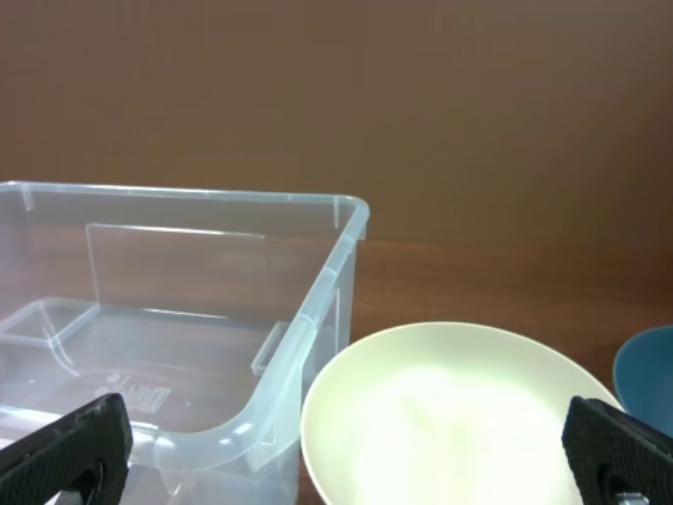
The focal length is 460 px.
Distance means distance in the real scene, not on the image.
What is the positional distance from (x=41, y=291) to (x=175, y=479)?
42.7 centimetres

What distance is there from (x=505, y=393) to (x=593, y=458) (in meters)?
0.281

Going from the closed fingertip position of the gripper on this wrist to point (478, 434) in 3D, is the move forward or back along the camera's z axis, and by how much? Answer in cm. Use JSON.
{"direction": "forward", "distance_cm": 22.5}

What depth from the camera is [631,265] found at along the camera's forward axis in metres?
0.535

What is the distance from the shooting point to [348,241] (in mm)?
311

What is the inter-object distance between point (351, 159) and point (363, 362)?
12.80 inches

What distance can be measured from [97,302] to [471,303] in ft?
1.309

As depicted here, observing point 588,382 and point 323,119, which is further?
point 323,119

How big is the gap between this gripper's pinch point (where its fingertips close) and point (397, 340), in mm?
272

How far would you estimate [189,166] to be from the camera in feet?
2.132

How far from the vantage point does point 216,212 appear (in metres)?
0.414

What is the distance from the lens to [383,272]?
1.790 ft

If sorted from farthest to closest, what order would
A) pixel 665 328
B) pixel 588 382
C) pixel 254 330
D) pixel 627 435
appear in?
pixel 254 330 → pixel 665 328 → pixel 588 382 → pixel 627 435

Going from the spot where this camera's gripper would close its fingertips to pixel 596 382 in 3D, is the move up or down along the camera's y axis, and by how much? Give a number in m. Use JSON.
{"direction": "down", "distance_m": 0.053}

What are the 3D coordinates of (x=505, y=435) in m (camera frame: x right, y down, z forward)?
(0.121, 0.131, 0.318)

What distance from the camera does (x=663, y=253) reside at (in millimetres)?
561

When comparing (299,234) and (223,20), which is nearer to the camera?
(299,234)

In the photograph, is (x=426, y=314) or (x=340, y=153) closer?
(x=426, y=314)

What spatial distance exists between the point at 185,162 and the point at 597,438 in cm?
64.4

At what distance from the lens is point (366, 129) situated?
57.6 cm

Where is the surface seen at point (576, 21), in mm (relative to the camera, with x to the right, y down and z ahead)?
(261, -251, 477)

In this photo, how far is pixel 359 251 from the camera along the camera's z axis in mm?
601

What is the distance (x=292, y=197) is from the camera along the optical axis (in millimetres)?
394

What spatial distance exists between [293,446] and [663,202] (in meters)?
0.542

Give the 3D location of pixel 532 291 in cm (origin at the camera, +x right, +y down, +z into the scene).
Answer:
(21.7, 4.3, 49.4)

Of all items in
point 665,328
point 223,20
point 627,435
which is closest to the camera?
point 627,435

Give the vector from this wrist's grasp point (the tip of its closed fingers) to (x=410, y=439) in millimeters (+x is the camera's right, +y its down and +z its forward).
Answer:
(48, 98, 224)
